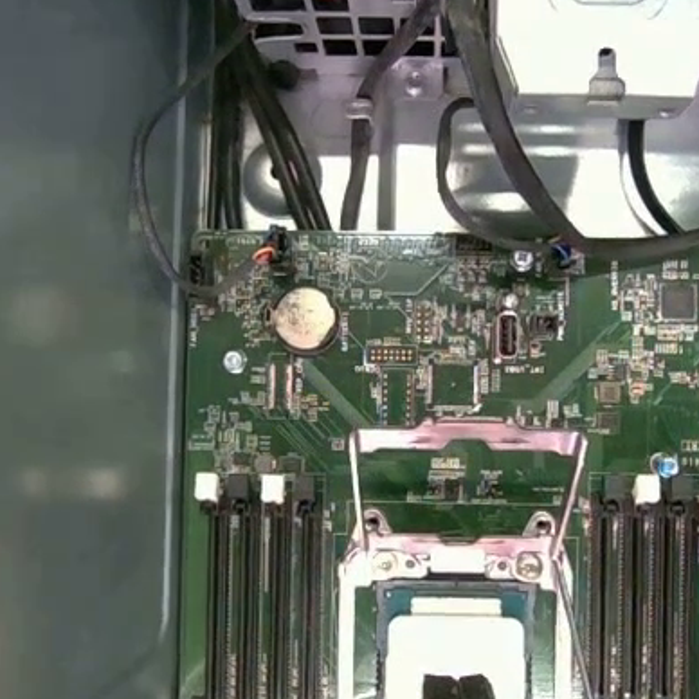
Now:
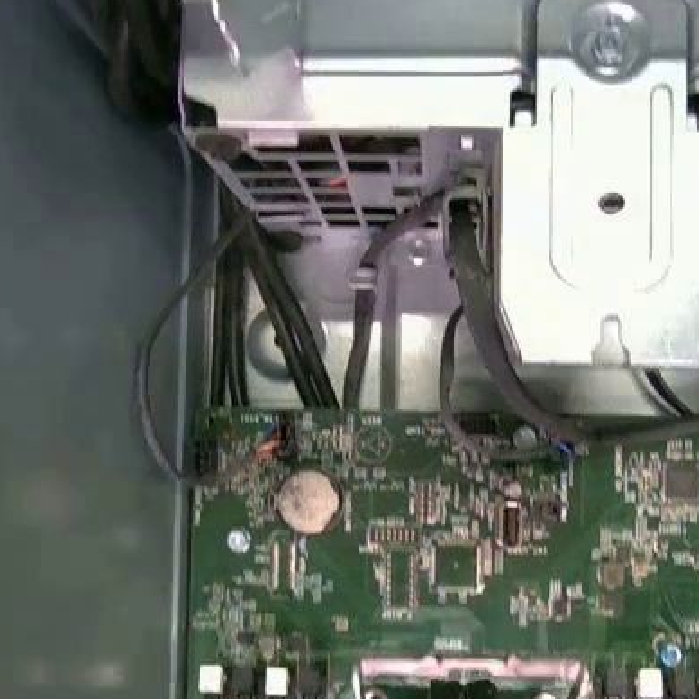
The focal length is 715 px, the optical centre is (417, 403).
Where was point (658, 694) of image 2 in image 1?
[655, 499]
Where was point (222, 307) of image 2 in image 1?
[218, 141]
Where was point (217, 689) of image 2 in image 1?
[213, 498]
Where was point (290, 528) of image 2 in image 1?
[287, 346]
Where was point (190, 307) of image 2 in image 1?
[186, 127]
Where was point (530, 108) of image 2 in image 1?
out of view
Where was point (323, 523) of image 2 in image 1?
[319, 338]
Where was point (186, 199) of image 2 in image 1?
[183, 16]
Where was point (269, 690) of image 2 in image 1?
[265, 498]
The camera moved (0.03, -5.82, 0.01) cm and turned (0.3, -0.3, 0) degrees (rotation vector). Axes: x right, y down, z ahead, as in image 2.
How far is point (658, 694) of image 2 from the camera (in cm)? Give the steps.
Match in image 1: (655, 499)
Lens distortion: small
Without the rotation = (655, 499) rotated by (-0.3, 0.3, 0) degrees = (659, 503)
Parallax in y = 503 - 694 = -191 px
Pixels from centre = 503 - 403 = 100 px
Depth = (focal length * move down - pixels from centre * move ahead) / parallax = (715 * (-5.82) - 100 * 0.01) / (-191) = (-4161.3 - 1) / (-191) = -4162.3 / (-191) = 21.8 cm
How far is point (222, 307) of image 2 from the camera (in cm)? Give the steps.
Match in image 1: (218, 141)
Lens distortion: small
Without the rotation = (218, 141) rotated by (-0.3, 0.3, 0) degrees = (222, 146)
Parallax in y = 146 - 307 = -161 px
Pixels from centre = 146 - 403 = -257 px
Depth = (focal length * move down - pixels from centre * move ahead) / parallax = (715 * (-5.82) - (-257) * 0.01) / (-161) = (-4161.3 - (-2.57)) / (-161) = -4158.73 / (-161) = 25.8 cm
